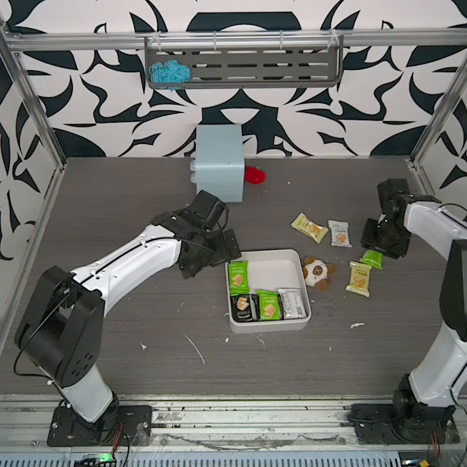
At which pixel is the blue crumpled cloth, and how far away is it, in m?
(171, 74), 0.925 m
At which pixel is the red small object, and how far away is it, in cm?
(253, 175), 117.5 cm
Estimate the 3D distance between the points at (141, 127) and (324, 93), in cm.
55.6
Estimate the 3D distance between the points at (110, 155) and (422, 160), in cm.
103.1
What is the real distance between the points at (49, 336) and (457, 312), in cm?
54.0
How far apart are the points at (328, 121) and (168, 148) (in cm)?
51.2
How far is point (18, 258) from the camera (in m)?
1.023
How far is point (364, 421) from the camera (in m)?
0.750
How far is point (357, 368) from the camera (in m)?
0.827
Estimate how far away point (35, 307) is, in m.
0.471
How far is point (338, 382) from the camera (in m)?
0.812
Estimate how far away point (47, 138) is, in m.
1.161
